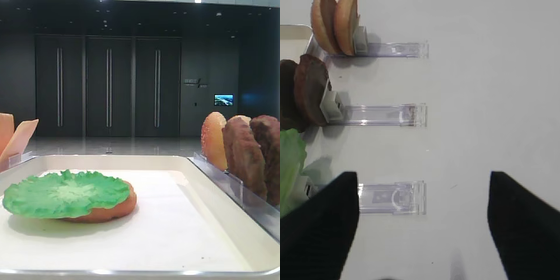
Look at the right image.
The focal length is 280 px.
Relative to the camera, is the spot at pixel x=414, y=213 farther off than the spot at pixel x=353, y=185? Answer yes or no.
yes
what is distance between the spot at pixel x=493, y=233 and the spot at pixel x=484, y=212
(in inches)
8.8 inches
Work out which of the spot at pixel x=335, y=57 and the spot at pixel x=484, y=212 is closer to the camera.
the spot at pixel x=484, y=212
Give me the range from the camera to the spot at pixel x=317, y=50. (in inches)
19.2 inches
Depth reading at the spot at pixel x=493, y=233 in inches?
4.5 inches
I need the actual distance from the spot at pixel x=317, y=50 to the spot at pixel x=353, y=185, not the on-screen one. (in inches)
17.3 inches
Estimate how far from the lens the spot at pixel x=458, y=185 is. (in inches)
13.8 inches
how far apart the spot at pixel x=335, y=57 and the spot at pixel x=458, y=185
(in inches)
12.1 inches
